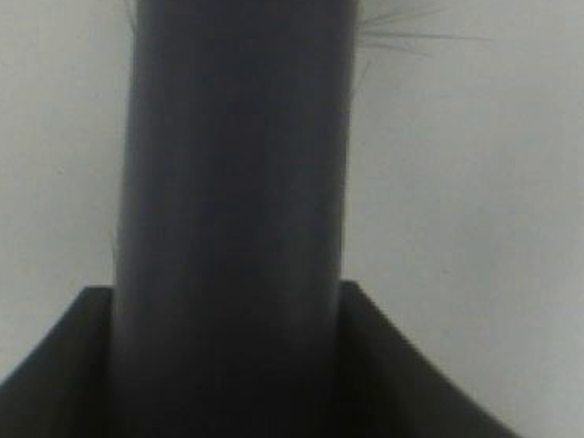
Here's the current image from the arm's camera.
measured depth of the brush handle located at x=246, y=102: 9 centimetres
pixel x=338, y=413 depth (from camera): 11 centimetres
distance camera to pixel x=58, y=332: 10 centimetres
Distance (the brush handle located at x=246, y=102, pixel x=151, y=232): 2 centimetres
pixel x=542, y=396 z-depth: 24 centimetres
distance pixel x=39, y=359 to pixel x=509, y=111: 17 centimetres
